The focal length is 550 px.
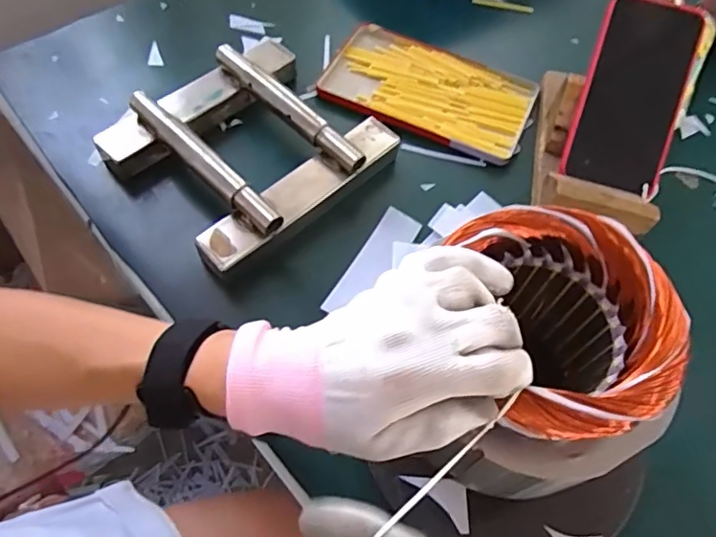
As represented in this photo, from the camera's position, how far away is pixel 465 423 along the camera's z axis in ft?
0.81

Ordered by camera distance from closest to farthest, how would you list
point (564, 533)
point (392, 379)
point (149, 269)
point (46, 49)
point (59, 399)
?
point (392, 379) < point (59, 399) < point (564, 533) < point (149, 269) < point (46, 49)

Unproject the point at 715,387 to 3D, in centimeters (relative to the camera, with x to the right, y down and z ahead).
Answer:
(26.6, 8.8, 41.0)

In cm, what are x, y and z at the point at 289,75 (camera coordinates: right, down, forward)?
(-6.6, -18.7, 53.0)

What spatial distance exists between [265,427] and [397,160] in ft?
0.97

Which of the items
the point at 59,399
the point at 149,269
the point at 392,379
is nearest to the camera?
the point at 392,379

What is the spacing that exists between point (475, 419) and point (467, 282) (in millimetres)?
61

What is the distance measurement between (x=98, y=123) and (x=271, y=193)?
0.18 meters

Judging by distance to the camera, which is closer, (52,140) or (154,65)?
(52,140)

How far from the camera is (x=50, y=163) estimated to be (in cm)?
47.3

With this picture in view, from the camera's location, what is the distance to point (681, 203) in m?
0.50

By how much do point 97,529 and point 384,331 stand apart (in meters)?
0.39

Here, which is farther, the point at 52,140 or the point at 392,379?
the point at 52,140

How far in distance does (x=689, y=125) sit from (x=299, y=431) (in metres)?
0.50

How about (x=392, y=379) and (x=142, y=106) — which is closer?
(x=392, y=379)

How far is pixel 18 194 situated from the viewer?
2.907ft

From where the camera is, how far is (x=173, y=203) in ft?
1.56

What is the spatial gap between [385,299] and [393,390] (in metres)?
0.04

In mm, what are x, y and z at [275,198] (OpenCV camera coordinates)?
(-67, -56, 441)

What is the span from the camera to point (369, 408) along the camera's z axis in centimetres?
25.1

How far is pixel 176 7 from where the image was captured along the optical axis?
58.0 cm

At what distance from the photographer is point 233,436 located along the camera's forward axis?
106.0 centimetres

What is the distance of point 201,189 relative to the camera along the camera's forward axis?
18.97 inches
